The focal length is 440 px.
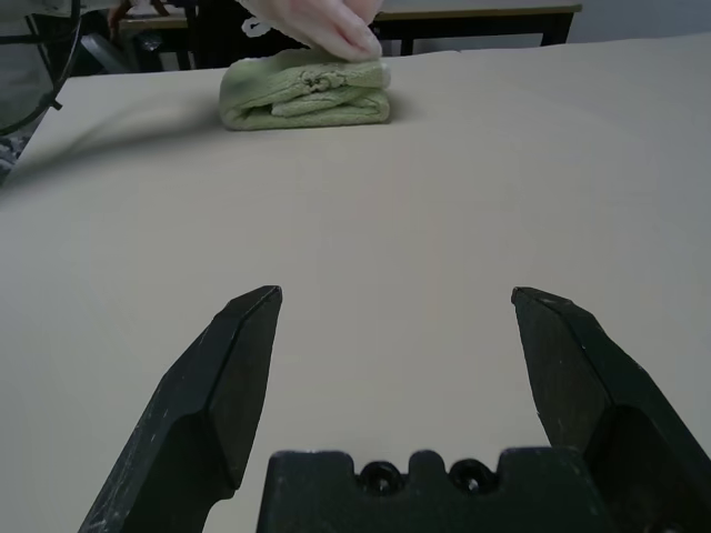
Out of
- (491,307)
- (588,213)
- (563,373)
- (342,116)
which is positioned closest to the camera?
(563,373)

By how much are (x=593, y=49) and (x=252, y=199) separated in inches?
31.57

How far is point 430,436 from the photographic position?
176 millimetres

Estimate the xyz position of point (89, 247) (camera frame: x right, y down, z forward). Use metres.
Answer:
(-0.164, -0.013, 0.271)

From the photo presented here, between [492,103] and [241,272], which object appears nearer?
[241,272]

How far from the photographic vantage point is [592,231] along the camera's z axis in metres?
0.309

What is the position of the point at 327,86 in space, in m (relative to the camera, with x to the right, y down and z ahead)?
(-0.024, -0.190, 0.452)

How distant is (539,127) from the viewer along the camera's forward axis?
47.6 cm

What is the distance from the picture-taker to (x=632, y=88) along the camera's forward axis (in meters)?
0.605

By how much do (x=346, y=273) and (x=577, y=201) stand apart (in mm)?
210

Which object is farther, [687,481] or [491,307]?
[491,307]

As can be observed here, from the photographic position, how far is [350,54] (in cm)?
44.1

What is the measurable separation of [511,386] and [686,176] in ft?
1.097

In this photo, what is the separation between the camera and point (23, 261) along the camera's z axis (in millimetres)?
258

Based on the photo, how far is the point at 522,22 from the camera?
1.275 metres

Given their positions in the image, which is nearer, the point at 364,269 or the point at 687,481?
the point at 687,481

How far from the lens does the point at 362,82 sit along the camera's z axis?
0.454 meters

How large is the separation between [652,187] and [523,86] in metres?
0.291

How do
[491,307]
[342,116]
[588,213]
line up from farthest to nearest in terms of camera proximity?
[342,116]
[588,213]
[491,307]

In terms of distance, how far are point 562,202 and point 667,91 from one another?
423 mm

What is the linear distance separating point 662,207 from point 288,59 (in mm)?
385

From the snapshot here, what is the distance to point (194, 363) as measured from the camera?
0.085 metres

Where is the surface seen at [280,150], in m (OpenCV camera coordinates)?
(-0.064, -0.109, 0.401)
